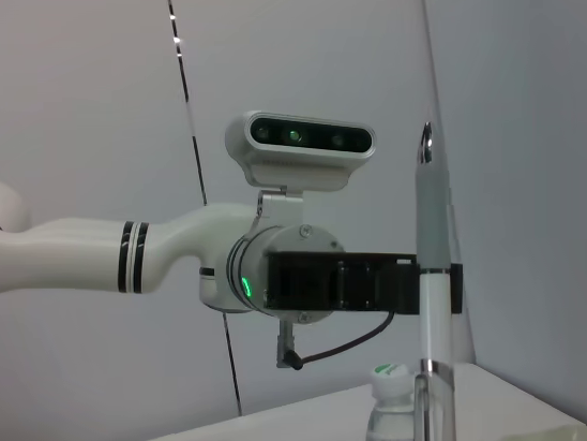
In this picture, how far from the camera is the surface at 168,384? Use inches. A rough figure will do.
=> about 36 inches
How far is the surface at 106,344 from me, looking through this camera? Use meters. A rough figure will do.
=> about 0.90 meters
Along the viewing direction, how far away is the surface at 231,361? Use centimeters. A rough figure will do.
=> about 94 centimeters
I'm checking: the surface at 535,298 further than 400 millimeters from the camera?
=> yes
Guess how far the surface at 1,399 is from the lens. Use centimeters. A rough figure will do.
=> about 87 centimeters
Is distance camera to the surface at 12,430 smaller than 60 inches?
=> yes
